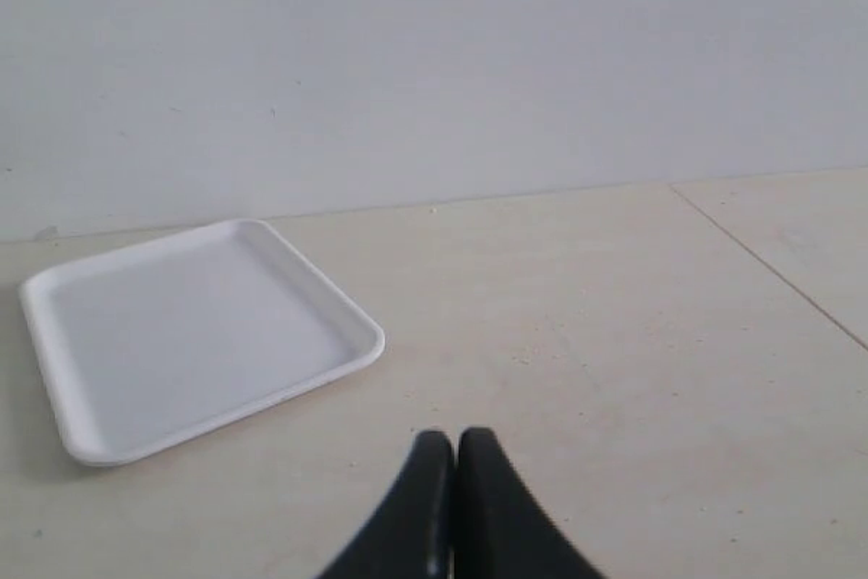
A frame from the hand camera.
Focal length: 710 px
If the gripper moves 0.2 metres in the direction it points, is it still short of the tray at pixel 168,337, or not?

Yep

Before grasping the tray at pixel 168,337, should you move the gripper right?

Nope

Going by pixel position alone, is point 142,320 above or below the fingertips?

Above

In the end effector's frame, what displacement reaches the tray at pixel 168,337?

0.199 metres to the left, 0.135 metres down and 0.359 metres forward

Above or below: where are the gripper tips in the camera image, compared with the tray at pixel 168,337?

Below

